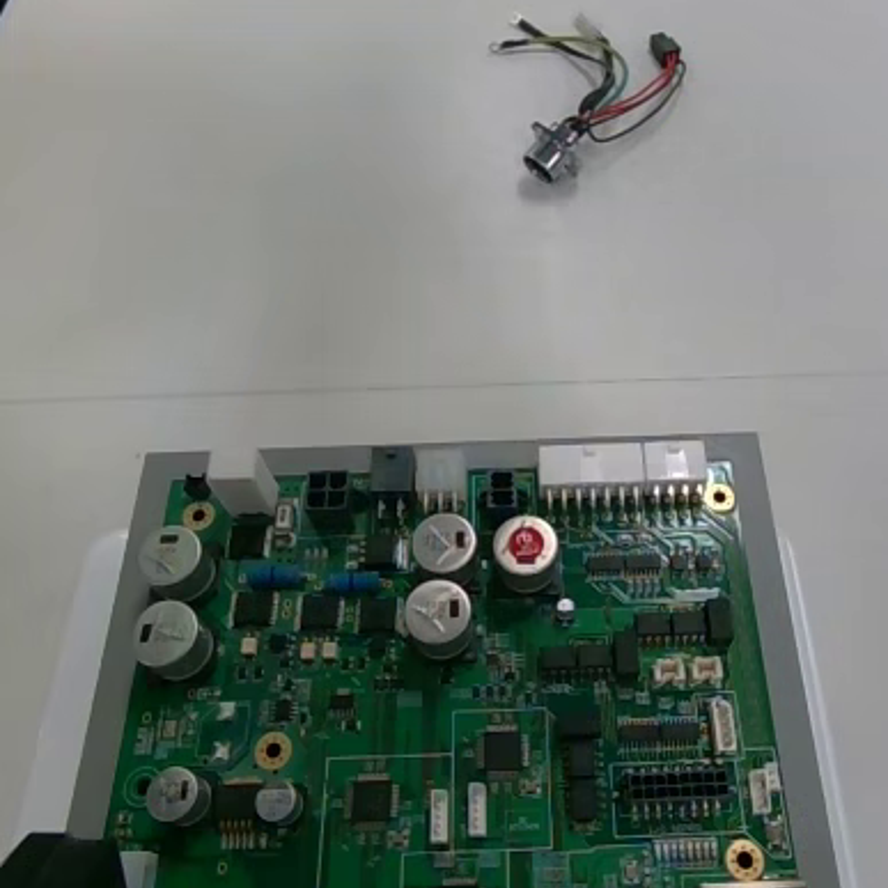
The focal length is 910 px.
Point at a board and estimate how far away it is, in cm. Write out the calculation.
Pixel: (609, 772)
Opposite edges: (121, 738), (770, 714)
Size in the image = sqrt((770 - 121)^2 + (738 - 714)^2) = 649 px
True size: about 17.5 cm
Depth = focal length * true size / size in the image = 910 * 17.5 / 649 = 24.5 cm
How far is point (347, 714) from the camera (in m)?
0.245
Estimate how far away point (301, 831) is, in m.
0.230
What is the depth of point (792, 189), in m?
0.550
